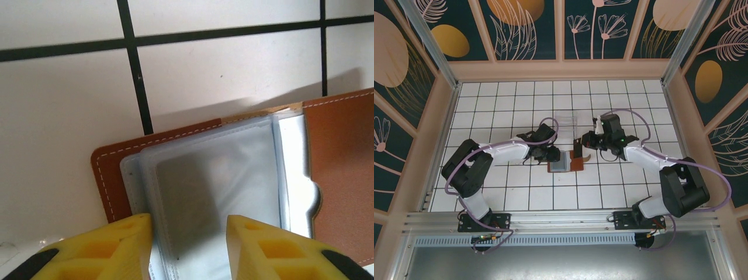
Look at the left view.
A straight line from the spot at (18,53) to the card holder seen at (116,169) would be 5.2 cm long.
The vector from the spot at (121,178) to the spot at (326,83) has a length of 11.8 cm.
The distance from the spot at (332,216) to the spot at (221,220) is 7.5 cm.
The camera sees the card holder seen at (116,169) at a depth of 9.1 cm.
The photo places the spot at (326,83) at a depth of 12.6 cm.
